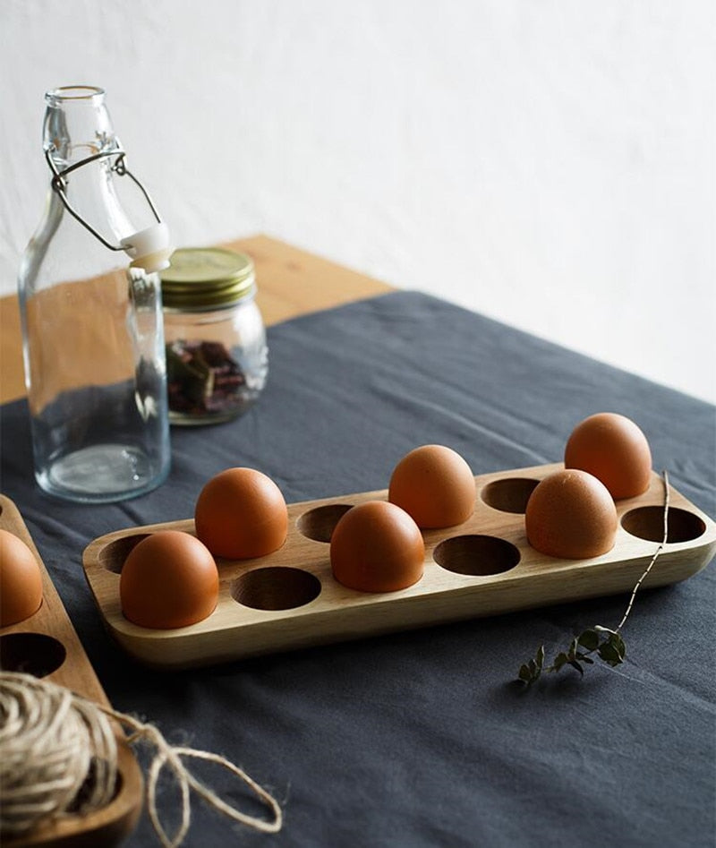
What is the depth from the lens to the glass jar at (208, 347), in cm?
102.0
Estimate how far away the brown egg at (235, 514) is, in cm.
72.4
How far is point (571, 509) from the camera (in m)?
0.726
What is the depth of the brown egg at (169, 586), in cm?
64.7
